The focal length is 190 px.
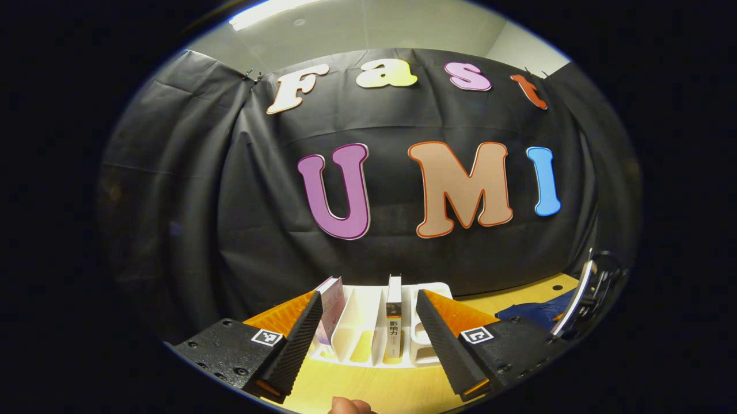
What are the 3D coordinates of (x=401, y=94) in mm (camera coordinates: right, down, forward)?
(136, -542, 607)

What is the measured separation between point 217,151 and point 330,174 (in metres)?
0.699

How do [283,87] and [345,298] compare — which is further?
[283,87]

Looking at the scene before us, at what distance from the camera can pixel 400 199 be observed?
59.5 cm

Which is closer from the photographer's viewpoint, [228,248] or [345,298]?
[345,298]

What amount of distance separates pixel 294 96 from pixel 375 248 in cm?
91.8

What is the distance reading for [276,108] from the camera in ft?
2.445

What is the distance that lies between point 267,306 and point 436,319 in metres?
0.868

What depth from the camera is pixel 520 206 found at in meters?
0.498

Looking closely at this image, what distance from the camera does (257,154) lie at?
0.717 meters

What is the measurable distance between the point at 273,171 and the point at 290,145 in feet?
0.475

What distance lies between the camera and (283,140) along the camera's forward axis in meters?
0.708

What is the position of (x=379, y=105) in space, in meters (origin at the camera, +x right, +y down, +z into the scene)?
(0.045, -0.476, 0.622)

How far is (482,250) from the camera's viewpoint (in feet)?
1.786

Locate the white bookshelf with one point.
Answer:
(368, 333)

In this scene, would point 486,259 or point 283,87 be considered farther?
point 283,87

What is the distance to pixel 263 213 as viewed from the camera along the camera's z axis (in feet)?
2.281

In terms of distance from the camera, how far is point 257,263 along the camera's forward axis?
0.685 m
